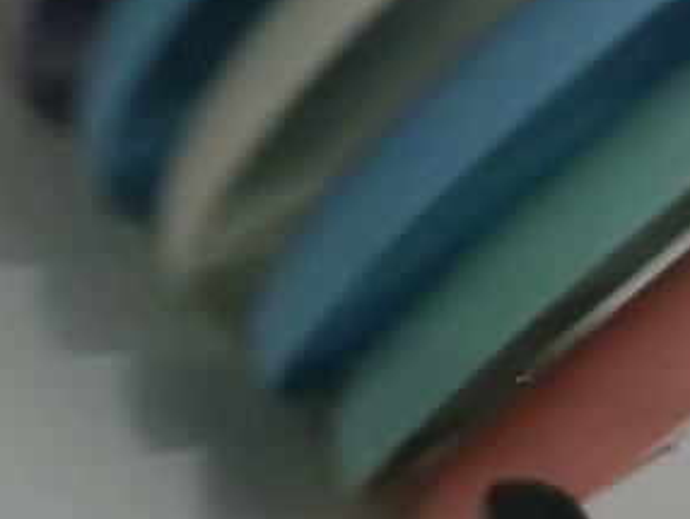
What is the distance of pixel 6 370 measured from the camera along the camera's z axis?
451mm

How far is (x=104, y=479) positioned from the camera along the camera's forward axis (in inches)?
17.78

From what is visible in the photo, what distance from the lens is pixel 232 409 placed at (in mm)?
483

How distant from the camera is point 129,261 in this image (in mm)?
487

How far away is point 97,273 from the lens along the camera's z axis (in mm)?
481

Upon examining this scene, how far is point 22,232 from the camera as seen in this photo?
1.557ft

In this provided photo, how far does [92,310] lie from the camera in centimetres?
47.4
